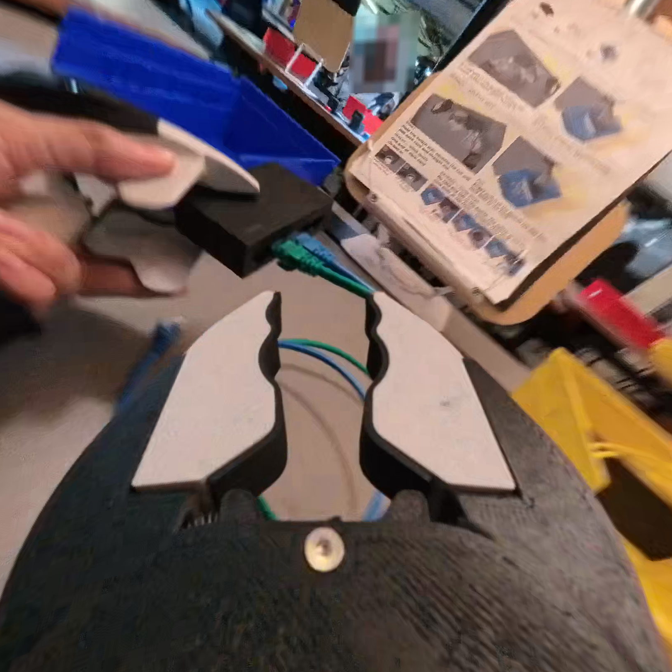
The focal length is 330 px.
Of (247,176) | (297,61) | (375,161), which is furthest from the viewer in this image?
(297,61)

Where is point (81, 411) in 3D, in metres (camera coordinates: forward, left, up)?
(0.185, 0.143, -0.042)

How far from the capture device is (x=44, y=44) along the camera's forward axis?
40.9 cm

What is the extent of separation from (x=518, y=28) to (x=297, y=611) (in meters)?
0.69

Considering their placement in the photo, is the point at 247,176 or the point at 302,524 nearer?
the point at 302,524

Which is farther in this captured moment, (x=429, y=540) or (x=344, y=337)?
(x=344, y=337)

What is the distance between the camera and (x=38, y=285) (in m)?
0.12

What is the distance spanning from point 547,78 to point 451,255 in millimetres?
281

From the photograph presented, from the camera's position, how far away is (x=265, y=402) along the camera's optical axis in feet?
0.26

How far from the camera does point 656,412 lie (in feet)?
12.44

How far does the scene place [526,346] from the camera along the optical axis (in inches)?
136.54

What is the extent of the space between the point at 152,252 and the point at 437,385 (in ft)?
0.56

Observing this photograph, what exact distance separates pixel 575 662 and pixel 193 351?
9.2 cm

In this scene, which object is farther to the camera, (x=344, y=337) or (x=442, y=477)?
(x=344, y=337)

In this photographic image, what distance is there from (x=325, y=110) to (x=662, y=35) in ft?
4.79

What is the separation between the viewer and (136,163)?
0.14 metres

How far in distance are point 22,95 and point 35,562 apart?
0.18m

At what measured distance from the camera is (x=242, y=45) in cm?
164.3

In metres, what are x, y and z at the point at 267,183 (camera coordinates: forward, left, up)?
(0.199, 0.043, 0.094)

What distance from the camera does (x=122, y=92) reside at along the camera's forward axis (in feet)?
1.18

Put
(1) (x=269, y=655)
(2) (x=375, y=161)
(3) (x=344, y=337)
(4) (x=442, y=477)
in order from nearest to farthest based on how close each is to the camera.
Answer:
(1) (x=269, y=655) < (4) (x=442, y=477) < (3) (x=344, y=337) < (2) (x=375, y=161)

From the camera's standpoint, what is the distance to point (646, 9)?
2.93 m

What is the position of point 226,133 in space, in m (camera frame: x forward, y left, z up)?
(0.544, 0.189, 0.349)
